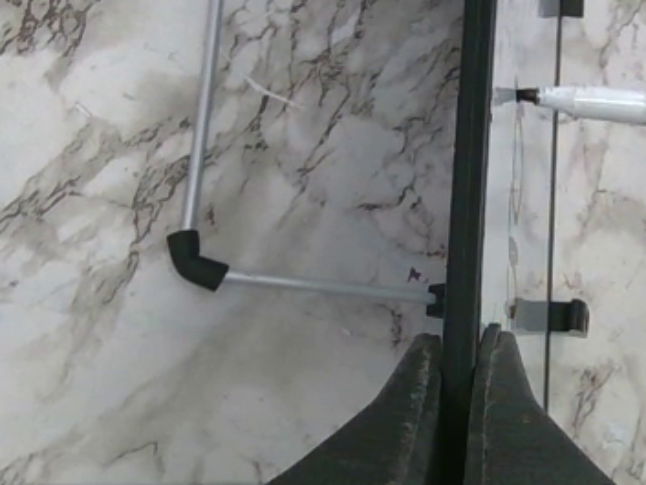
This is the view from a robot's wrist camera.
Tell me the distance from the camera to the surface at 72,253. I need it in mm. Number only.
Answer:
291
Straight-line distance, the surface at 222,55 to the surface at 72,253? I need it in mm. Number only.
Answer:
94
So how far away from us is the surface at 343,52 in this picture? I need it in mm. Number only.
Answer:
339
